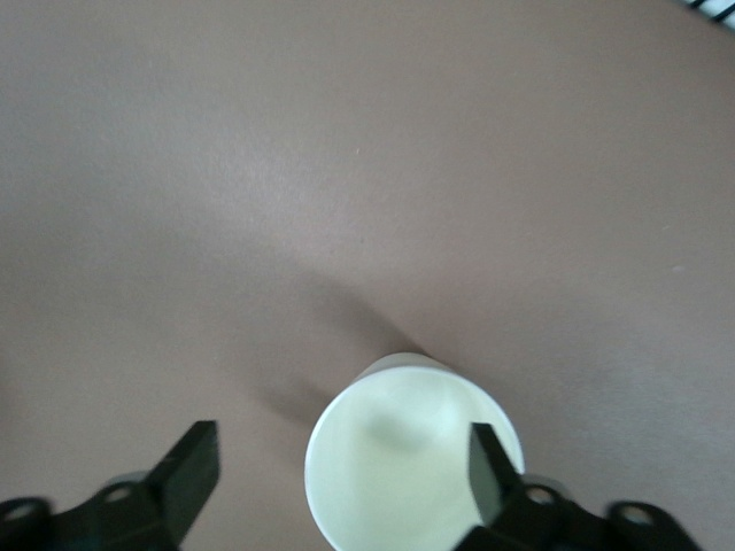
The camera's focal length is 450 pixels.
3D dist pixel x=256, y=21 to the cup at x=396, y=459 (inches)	9
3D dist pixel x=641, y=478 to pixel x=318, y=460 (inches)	7
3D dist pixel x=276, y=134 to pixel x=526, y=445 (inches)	8
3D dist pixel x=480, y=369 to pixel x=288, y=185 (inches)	6
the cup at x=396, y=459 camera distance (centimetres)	23
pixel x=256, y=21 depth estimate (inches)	9
